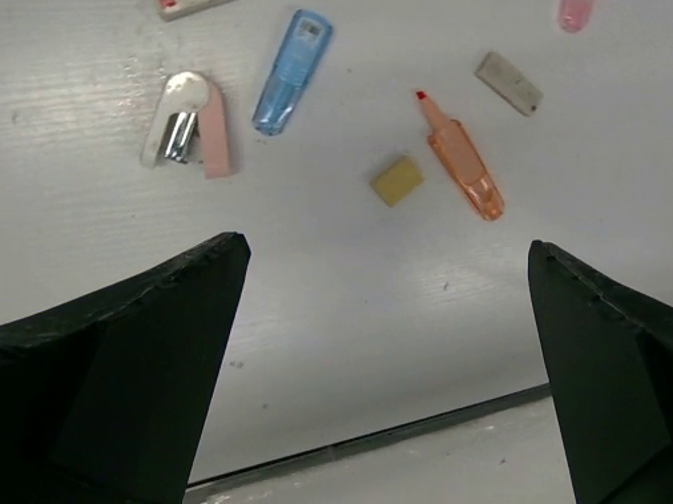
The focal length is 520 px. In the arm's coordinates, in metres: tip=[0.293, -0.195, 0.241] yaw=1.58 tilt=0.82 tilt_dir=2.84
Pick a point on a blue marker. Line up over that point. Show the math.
Blue marker: at (303, 45)
Going straight down, the gripper lands at: (295, 177)
Gap right in the image ~ 0.005 m
Gap up in the image ~ 0.087 m
Image right, in the arm's axes = (cos(yaw), sin(yaw)) = (cos(1.58), sin(1.58)) = (-0.009, 1.000)
Image up, in the arm's axes = (-sin(yaw), cos(yaw)) = (-1.000, -0.009)
Move = gap right * image right + gap up * image up = 0.005 * (-0.009, 1.000) + 0.087 * (-1.000, -0.009) = (-0.087, 0.004) m
New position = tip + move = (0.293, -0.195) + (-0.087, 0.004) = (0.206, -0.191) m
Distance to move = sqrt((-0.087)**2 + 0.004**2) = 0.087 m
Lined up before the move (within 0.02 m)? 0.087 >= 0.02, so no
